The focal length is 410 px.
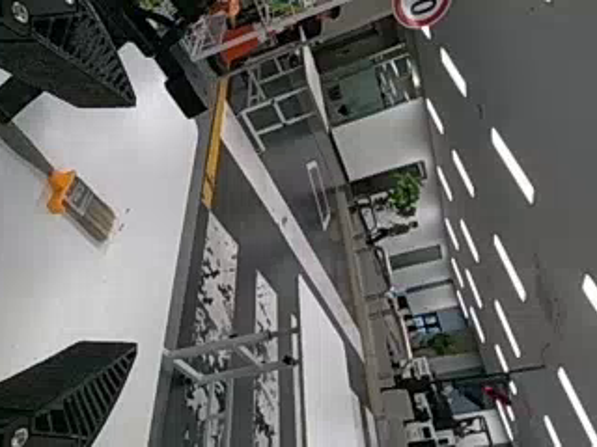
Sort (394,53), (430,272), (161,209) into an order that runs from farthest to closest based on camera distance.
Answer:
(430,272), (394,53), (161,209)

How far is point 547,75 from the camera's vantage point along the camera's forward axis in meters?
3.887

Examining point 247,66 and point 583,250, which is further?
point 583,250

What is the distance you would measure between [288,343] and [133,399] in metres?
2.979

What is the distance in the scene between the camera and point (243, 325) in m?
2.654

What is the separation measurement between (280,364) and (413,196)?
25.831ft

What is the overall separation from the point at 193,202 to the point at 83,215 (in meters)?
1.987

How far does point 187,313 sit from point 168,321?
0.171m

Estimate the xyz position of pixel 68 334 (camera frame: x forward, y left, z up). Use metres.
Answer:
(0.452, 0.263, -0.127)

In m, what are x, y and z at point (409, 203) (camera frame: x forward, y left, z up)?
(9.118, -2.462, 0.438)

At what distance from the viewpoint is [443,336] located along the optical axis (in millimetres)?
10453

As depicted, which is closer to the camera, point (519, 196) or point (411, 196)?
point (519, 196)

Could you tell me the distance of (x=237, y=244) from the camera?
9.577 feet

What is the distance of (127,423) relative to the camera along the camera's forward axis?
50.0 centimetres

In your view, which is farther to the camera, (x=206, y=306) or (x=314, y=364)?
(x=206, y=306)

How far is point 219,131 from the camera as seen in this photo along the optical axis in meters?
3.173

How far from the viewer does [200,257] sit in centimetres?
234.3

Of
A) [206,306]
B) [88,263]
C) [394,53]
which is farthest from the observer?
[394,53]

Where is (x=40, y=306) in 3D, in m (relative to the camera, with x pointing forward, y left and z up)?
(0.427, 0.279, -0.090)

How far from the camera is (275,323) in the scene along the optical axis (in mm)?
3211

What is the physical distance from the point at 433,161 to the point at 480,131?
259.0cm

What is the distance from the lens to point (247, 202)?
3.369 meters

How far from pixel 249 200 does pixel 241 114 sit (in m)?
0.889
